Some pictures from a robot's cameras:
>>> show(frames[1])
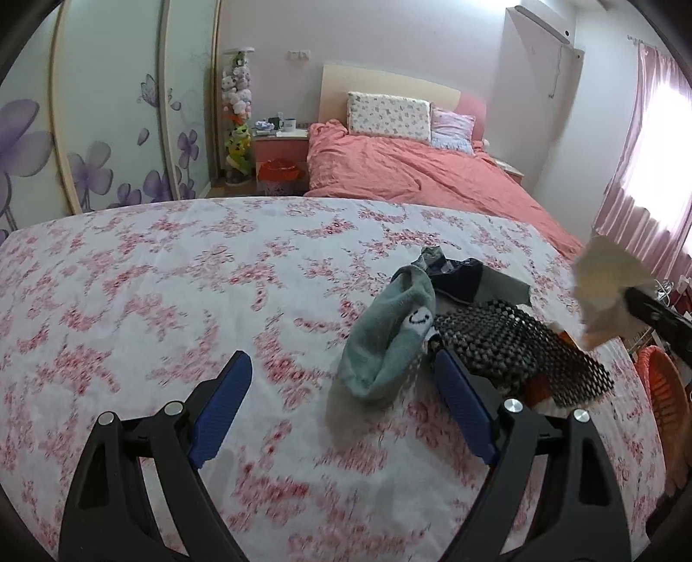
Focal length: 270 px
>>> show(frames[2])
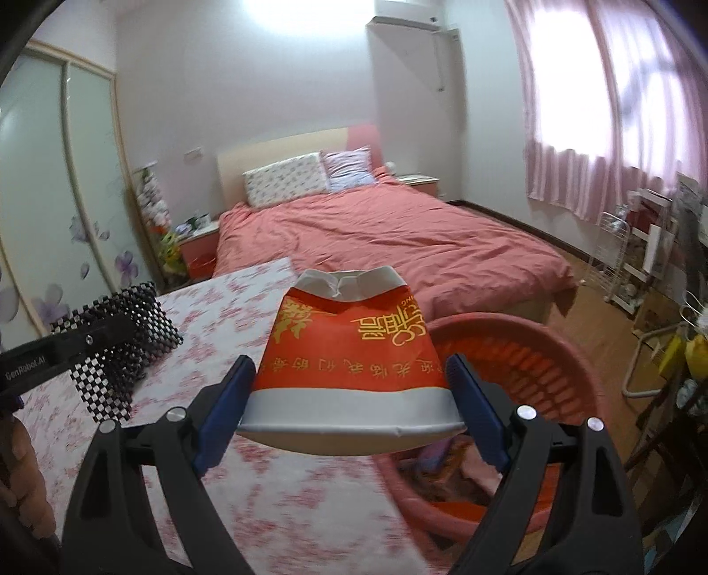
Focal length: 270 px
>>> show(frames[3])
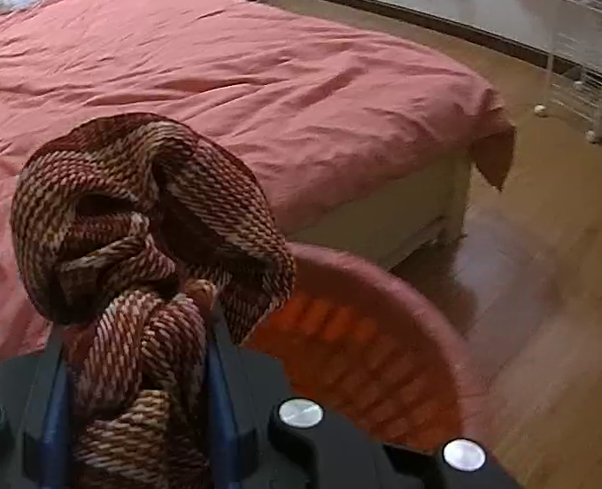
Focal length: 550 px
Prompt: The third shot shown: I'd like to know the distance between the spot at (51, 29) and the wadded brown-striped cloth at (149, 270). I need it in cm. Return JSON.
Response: {"result_cm": 183.6}

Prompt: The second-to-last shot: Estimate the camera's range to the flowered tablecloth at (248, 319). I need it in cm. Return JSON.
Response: {"result_cm": 37.9}

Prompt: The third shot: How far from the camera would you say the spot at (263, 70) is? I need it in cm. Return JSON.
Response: {"result_cm": 115.4}

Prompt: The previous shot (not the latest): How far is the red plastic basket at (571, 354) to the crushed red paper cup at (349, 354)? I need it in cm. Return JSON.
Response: {"result_cm": 30.7}

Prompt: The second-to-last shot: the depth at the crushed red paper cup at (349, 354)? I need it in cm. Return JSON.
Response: {"result_cm": 10.3}

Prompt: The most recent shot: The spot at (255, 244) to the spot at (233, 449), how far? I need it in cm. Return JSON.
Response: {"result_cm": 5.3}

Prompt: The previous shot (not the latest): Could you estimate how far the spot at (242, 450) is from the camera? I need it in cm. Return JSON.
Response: {"result_cm": 20.4}

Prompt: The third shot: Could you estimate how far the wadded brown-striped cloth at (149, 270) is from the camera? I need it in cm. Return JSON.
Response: {"result_cm": 10.3}

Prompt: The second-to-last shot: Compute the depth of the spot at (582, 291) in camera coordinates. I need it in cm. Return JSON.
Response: {"result_cm": 137.6}

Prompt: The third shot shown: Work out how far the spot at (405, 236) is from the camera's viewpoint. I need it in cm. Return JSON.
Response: {"result_cm": 124.3}

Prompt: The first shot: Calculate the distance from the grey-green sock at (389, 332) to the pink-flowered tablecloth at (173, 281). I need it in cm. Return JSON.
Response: {"result_cm": 18.4}

